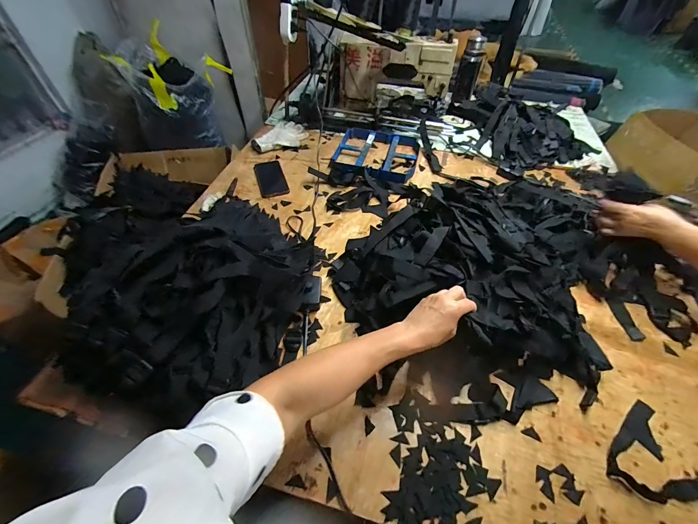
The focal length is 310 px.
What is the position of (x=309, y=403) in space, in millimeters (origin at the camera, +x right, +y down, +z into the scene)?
(-46, 164, 357)

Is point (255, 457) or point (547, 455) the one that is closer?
point (255, 457)

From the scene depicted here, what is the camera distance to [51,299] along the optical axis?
88.7cm

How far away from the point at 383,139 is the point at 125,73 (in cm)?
131.1

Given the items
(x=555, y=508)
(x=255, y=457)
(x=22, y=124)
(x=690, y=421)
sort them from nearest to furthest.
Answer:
(x=255, y=457) < (x=555, y=508) < (x=690, y=421) < (x=22, y=124)

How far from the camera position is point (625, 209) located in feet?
2.038

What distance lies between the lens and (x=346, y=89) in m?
1.234

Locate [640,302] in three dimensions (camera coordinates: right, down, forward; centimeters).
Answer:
(62.5, 8.7, 66.0)

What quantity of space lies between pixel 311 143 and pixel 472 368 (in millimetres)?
884

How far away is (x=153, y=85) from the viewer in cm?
151.5

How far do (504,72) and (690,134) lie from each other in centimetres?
107.0

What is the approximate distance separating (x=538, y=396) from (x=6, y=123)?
8.901 feet

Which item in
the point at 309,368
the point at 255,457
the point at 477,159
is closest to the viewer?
the point at 255,457

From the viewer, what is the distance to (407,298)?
54.2 cm

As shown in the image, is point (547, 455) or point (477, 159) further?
point (477, 159)

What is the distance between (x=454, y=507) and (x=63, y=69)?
2824 millimetres

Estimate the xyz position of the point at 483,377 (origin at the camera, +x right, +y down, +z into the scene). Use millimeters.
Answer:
(237, 203, 543)

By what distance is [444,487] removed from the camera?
17.68 inches

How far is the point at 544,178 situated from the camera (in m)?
0.963

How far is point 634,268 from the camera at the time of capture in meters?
0.683

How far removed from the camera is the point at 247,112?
1946 mm

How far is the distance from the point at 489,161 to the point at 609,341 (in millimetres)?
633

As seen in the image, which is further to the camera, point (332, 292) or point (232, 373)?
point (332, 292)
